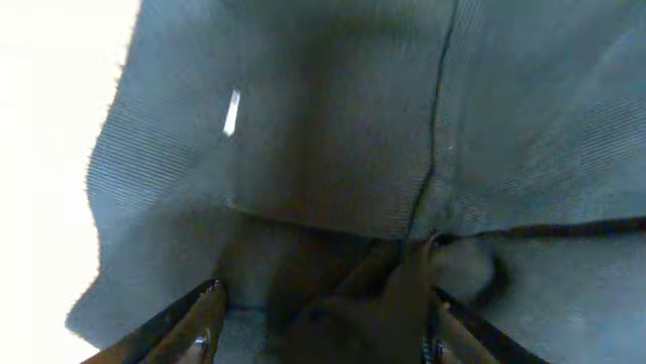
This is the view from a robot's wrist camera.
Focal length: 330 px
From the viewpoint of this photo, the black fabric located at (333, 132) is 10.4 centimetres away.
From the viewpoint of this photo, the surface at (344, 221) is 10.3 centimetres away.
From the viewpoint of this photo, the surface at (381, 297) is 10.1 centimetres away.
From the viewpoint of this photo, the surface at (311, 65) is 10.0 centimetres away.
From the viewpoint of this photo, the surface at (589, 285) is 9.9 centimetres away.
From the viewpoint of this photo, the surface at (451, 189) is 10.2 centimetres away.
